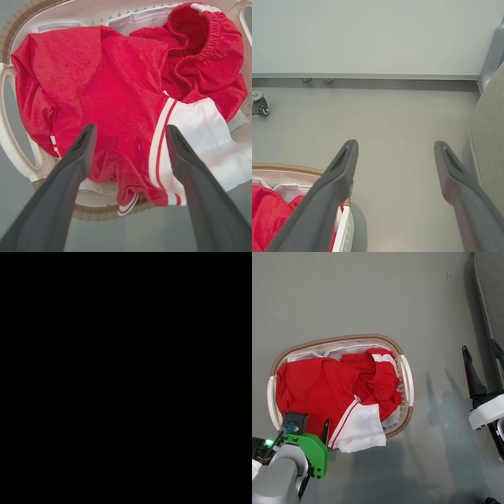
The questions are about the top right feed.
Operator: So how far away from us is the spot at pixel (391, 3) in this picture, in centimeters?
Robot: 48.6 centimeters
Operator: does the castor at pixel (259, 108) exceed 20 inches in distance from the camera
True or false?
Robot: true
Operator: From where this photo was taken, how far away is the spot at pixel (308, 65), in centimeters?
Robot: 66.1 centimeters
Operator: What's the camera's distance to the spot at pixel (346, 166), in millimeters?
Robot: 88 millimeters
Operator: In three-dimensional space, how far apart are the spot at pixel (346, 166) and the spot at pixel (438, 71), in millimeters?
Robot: 595 millimeters
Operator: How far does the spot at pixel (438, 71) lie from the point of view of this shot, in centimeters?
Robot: 60.9 centimeters
